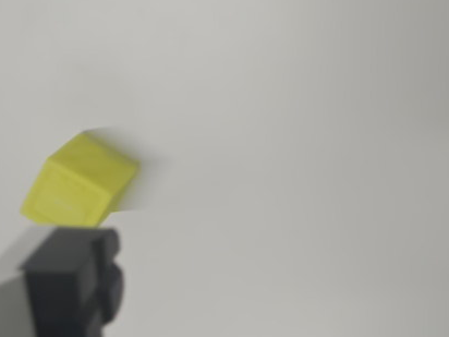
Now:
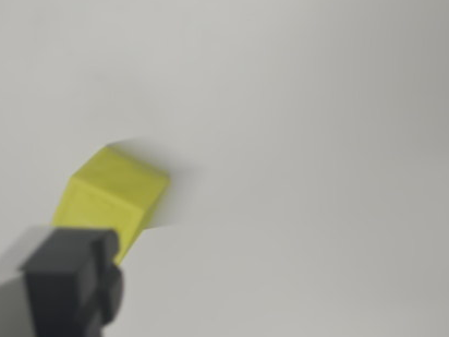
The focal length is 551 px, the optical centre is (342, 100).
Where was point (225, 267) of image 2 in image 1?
[186, 252]
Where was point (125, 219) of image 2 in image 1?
[94, 202]
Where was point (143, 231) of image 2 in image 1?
[110, 214]
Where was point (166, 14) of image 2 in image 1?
[146, 15]
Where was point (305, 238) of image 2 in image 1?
[263, 230]
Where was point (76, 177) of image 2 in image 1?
[52, 159]
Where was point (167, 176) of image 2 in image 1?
[138, 163]
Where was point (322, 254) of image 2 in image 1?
[277, 246]
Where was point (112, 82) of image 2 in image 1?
[92, 73]
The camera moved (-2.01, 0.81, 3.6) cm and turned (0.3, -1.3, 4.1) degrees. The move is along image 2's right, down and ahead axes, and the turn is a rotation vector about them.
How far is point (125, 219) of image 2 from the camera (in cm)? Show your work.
Match in image 1: (94, 202)
Lens distortion: small
Corrected for the turn = (94, 202) rotated by (-0.3, 1.3, -4.1) degrees = (117, 221)
Disparity in x = 117 − 125 = -8 px, too small to triangulate
Depth by eye ≈ 38.8 cm
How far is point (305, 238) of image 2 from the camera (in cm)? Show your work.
Match in image 1: (263, 230)
Lens distortion: small
Corrected for the turn = (263, 230) rotated by (-0.3, 1.3, -4.1) degrees = (285, 238)
Disparity in x = 285 − 305 = -20 px
Pixels from centre = 285 − 342 = -57 px
Depth = (focal length × move right − pixels from centre × move ahead) / disparity = (551 × (-2.01) − (-57) × 3.6) / (-20) = (-1107.51 − (-205.2)) / (-20) = -902.31 / (-20) = 45.1 cm
